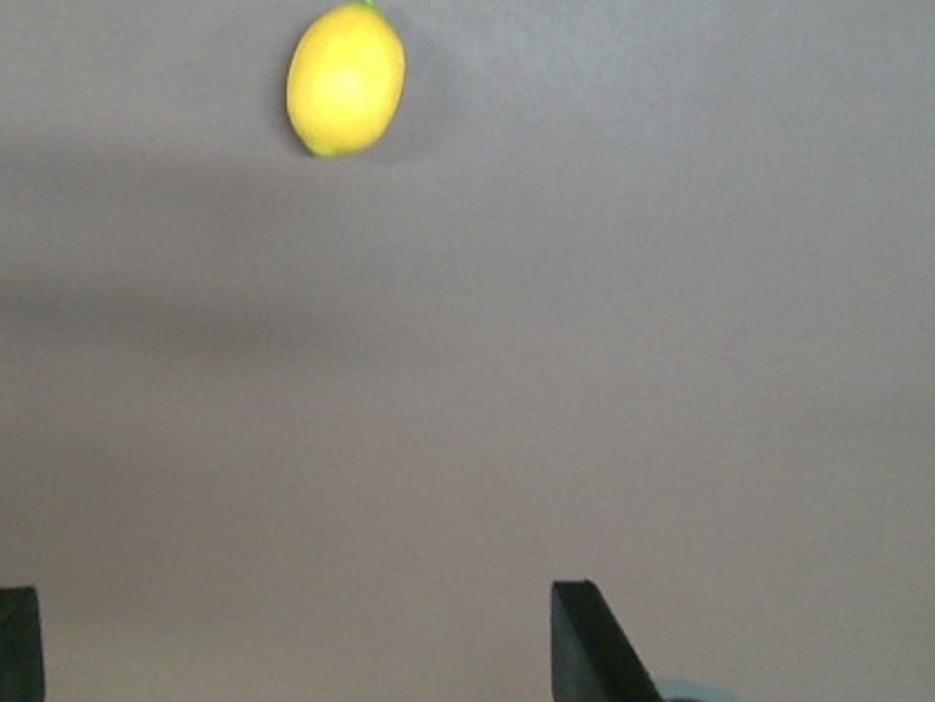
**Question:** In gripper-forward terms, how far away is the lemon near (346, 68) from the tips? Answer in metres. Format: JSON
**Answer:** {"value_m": 0.334}

